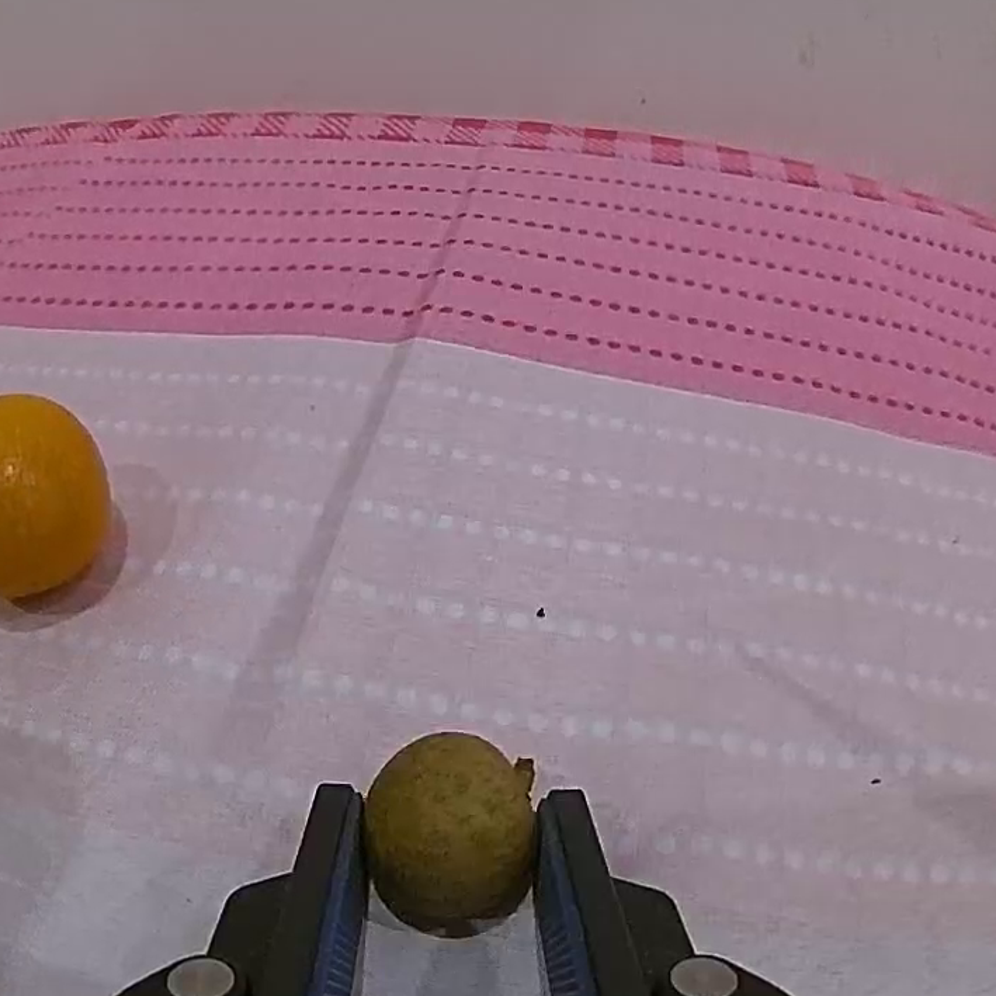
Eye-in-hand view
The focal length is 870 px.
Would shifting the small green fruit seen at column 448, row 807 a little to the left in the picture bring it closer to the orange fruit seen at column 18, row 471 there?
yes
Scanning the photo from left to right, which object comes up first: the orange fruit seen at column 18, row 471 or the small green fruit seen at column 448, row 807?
the orange fruit
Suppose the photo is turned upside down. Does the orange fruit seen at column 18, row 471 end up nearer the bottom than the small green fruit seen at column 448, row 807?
yes
